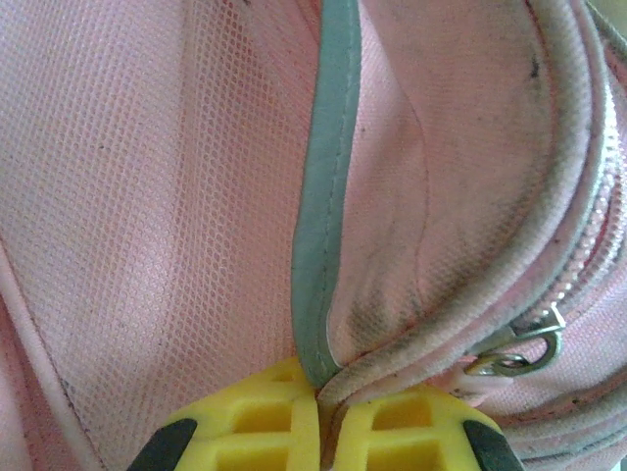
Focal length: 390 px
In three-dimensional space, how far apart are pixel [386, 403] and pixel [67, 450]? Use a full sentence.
The straight-line distance between pixel [386, 403] and pixel [67, 450] is 8.4 cm.
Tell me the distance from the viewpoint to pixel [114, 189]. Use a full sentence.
The camera sees pixel [114, 189] at a depth of 9.9 cm.
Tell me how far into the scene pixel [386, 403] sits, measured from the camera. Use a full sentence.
The camera is separated from pixel [386, 403] by 7.1 cm.
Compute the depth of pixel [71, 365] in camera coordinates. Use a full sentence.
The camera is separated from pixel [71, 365] by 9.7 cm.
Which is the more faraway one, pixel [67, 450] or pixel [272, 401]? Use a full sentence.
For pixel [67, 450] versus pixel [272, 401], the deeper object is pixel [67, 450].
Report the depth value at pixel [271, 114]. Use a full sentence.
Measured from the camera, pixel [271, 114] is 10.3 cm away.
